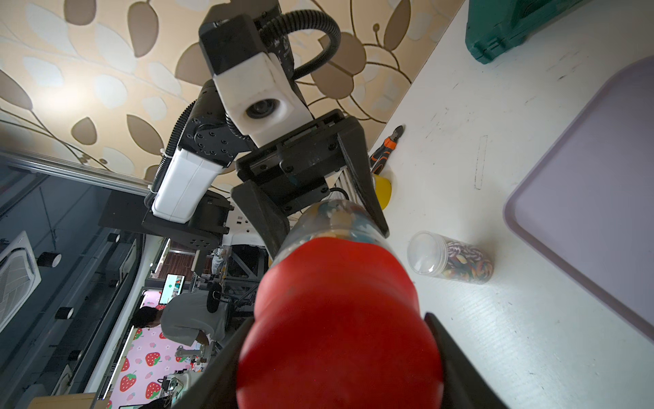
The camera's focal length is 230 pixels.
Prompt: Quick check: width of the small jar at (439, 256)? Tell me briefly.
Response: Looks like 1.9 inches.

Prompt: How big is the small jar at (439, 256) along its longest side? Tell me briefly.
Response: Probably 4.8 inches.

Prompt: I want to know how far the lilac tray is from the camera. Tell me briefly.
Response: Depth: 10.3 inches.

